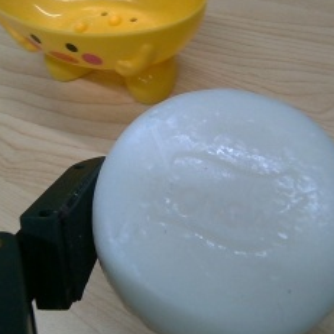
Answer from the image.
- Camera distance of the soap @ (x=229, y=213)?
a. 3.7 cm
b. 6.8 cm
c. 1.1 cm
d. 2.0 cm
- b
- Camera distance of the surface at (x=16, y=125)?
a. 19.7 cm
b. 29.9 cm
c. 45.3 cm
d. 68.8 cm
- a
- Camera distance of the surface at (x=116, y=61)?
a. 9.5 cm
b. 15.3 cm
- b
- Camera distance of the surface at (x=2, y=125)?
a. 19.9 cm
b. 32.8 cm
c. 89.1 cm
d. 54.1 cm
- a
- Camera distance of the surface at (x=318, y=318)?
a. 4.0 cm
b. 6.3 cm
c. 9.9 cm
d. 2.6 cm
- b
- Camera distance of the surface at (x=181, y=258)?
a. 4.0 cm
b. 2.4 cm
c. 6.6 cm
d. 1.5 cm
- c
